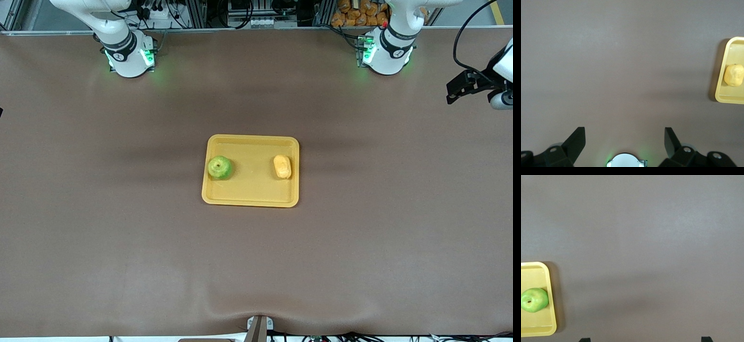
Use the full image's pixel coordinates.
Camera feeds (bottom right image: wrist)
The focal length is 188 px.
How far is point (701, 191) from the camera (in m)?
0.602
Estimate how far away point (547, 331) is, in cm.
66.2
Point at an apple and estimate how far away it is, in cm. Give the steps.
Pixel: (534, 300)
Endpoints: (533, 288), (533, 312)
Size in pixels = 312 - 288 = 24 px
Physical size ~ 8.0 cm
Depth = focal length * physical size / size in pixels = 188 * 8.0 / 24 = 62.7 cm
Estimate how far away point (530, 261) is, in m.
0.647
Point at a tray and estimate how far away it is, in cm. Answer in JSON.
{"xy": [522, 272], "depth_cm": 64.9}
